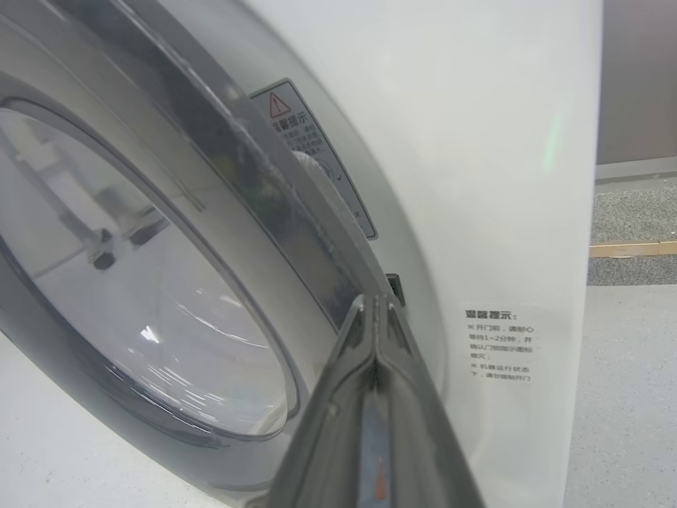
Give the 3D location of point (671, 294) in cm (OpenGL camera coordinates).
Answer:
(74.4, -9.2, -68.9)

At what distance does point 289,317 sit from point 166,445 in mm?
338

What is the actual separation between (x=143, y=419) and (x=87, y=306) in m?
0.13

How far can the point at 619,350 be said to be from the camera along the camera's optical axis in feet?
2.05

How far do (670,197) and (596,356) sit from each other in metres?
0.50

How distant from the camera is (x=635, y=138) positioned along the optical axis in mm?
844

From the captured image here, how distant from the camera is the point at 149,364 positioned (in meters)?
0.38

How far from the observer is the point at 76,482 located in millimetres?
846

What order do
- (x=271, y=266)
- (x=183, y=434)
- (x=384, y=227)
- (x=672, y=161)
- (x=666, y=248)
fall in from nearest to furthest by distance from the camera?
(x=271, y=266) < (x=384, y=227) < (x=183, y=434) < (x=666, y=248) < (x=672, y=161)

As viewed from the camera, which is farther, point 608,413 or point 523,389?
point 608,413

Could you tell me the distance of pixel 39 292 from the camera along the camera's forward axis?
36.5 centimetres

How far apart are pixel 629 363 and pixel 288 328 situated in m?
0.75

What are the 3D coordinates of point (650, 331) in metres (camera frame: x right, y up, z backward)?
(0.635, -0.160, -0.634)

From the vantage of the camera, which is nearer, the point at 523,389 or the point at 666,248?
the point at 523,389

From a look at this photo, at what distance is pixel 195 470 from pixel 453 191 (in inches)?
15.21

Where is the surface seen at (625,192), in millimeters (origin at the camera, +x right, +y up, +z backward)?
(761, 165, -836)

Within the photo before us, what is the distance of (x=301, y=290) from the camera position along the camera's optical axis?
0.417ft

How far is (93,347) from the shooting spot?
38.9cm

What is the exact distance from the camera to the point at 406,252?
0.502ft

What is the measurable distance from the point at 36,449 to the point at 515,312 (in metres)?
1.33

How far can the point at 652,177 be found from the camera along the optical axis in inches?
32.86

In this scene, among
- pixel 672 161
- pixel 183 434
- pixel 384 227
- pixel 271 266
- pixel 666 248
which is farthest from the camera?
pixel 672 161

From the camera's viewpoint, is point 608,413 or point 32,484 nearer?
point 608,413
